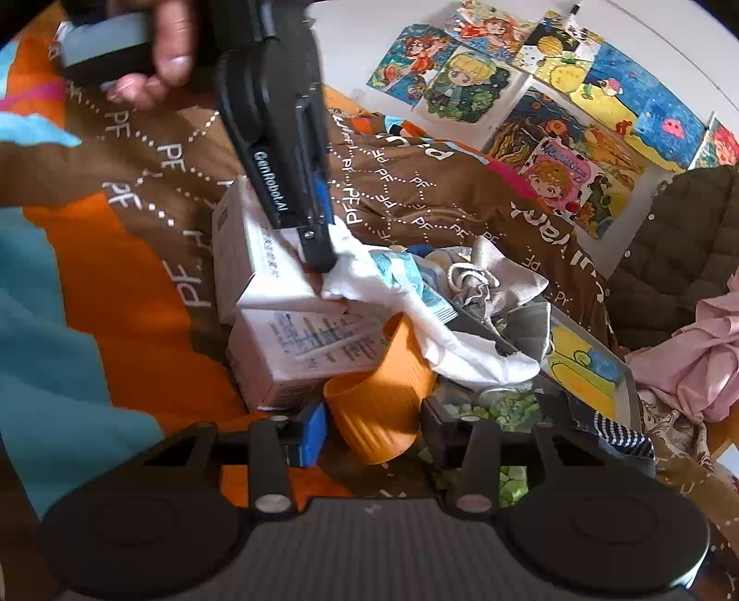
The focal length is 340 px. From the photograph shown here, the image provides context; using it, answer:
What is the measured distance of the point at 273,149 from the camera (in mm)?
113

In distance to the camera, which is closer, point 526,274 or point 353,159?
point 526,274

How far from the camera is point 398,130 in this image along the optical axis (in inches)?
39.69

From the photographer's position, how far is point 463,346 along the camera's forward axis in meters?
0.19

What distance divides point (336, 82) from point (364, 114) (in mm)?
418

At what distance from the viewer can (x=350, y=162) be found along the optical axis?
22.86 inches

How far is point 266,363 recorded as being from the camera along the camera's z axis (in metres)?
0.16

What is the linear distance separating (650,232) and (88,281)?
1.08 metres

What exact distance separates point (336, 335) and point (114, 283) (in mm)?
136

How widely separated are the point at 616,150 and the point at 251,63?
131.0 cm

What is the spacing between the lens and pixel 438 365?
7.26 inches

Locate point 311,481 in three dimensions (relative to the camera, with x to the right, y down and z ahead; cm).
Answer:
(-2.8, 7.3, 14.1)

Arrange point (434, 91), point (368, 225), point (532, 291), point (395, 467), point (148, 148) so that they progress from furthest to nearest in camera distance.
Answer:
point (434, 91), point (368, 225), point (532, 291), point (148, 148), point (395, 467)

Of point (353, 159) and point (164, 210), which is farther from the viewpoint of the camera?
point (353, 159)

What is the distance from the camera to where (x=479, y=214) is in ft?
2.10

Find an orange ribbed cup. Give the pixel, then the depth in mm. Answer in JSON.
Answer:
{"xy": [379, 402], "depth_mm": 134}

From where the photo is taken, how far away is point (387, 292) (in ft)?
0.66

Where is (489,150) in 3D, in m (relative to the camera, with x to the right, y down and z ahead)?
(0.418, -0.611, 1.077)

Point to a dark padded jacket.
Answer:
(670,241)
